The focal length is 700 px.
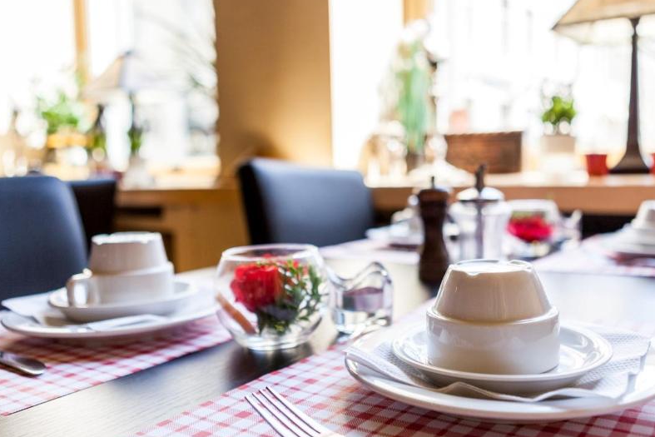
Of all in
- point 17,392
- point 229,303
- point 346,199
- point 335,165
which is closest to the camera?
point 17,392

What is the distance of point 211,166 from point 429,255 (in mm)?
2555

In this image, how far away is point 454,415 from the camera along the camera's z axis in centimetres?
52

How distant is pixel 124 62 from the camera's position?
3240mm

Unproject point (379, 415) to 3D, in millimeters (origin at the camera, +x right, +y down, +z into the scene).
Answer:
(40, 153, 539)

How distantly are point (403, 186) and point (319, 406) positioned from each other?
1.82m

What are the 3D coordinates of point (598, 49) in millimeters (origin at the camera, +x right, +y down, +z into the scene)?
(1060, -660, 2690)

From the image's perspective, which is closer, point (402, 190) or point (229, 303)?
point (229, 303)

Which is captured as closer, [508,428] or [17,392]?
[508,428]

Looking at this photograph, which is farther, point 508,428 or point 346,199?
point 346,199

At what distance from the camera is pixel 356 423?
527 mm

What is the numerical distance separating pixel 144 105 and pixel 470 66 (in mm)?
1983

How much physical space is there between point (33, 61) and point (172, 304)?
12.1 ft

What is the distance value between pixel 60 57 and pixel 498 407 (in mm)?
4233

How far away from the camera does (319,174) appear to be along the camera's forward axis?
1.99m

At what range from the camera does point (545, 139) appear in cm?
222

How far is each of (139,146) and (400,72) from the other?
149cm

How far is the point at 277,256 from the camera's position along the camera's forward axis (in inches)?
30.8

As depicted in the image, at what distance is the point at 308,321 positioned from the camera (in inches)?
30.6

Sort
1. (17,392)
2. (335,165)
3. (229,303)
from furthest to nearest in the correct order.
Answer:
(335,165), (229,303), (17,392)

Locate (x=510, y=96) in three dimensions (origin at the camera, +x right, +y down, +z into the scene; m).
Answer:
(0.77, -0.51, 2.91)

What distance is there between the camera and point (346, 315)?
33.3 inches

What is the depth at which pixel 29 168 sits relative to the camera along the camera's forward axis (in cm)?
346
